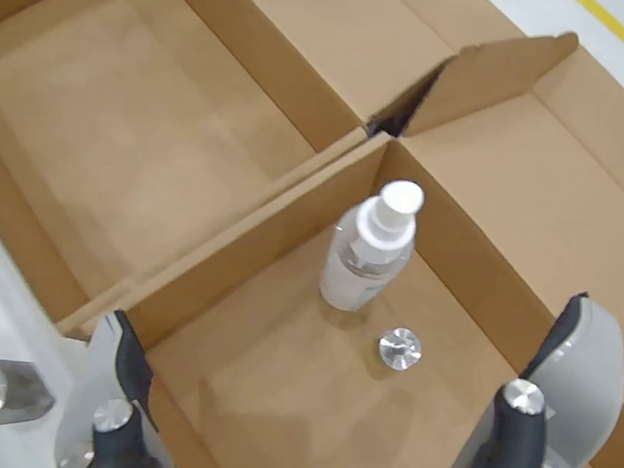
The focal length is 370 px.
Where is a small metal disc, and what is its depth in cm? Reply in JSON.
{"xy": [398, 346], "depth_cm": 25.8}
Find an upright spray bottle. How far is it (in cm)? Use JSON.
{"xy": [369, 258], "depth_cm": 16.8}
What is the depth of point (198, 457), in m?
0.222
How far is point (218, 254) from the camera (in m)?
0.209
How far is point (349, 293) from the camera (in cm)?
21.9
